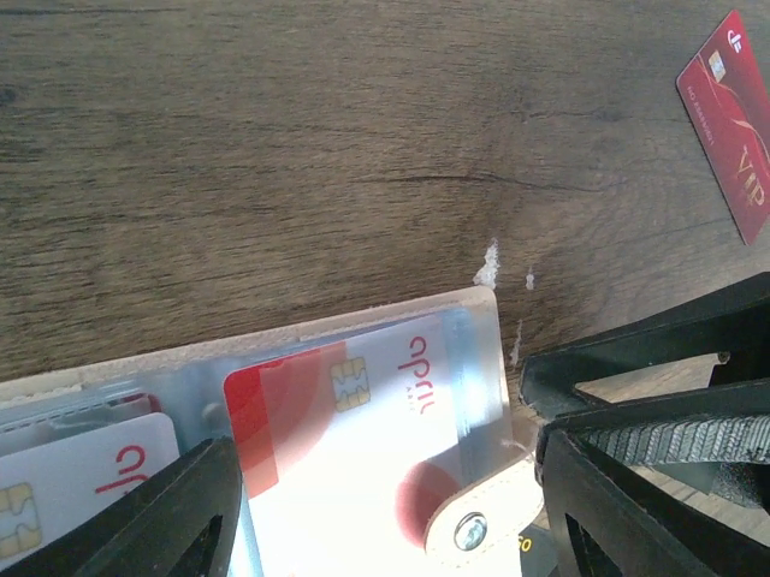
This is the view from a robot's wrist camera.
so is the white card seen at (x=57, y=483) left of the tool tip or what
yes
